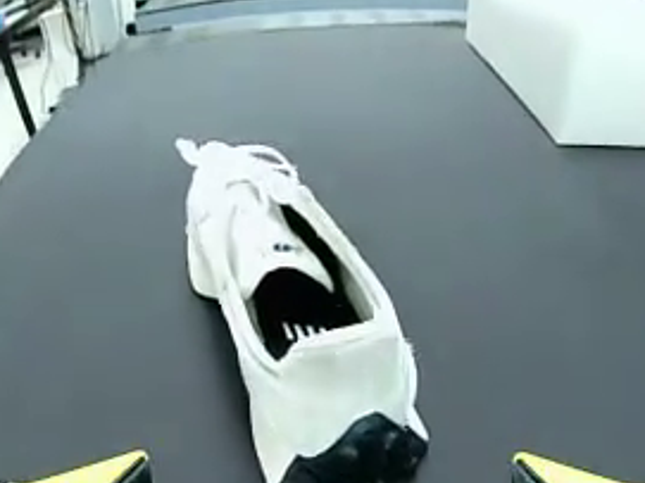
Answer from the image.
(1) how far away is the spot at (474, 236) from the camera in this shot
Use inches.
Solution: 16 inches.
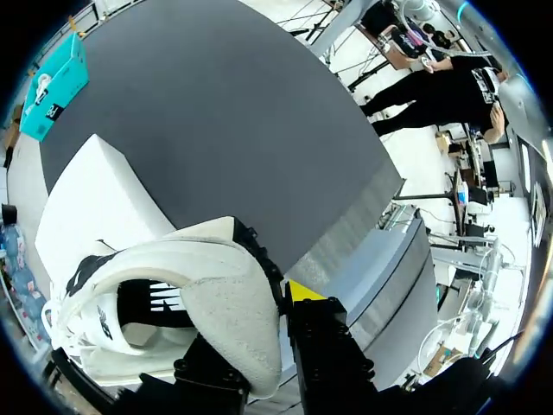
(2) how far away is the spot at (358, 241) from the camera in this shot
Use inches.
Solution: 20 inches.
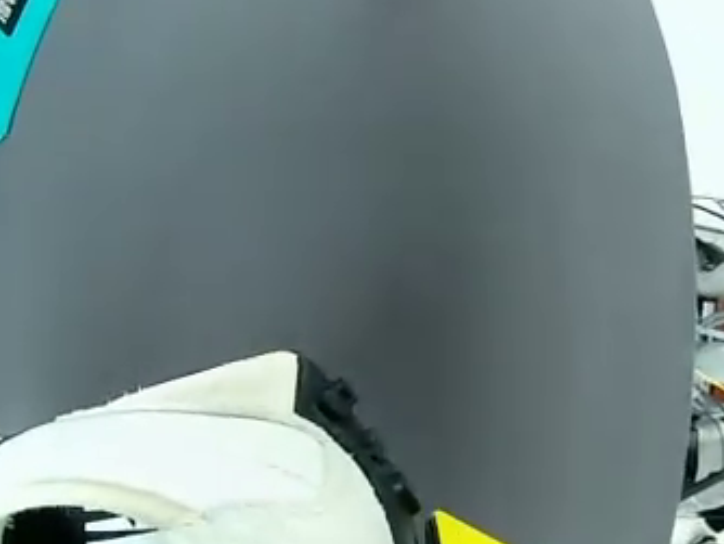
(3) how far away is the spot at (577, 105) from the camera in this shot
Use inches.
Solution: 15 inches.
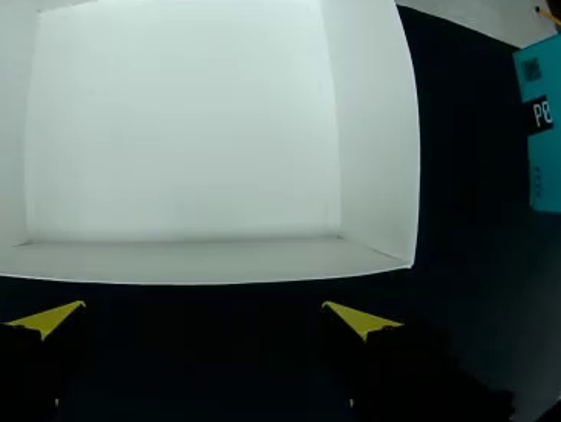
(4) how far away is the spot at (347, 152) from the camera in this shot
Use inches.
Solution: 14 inches.
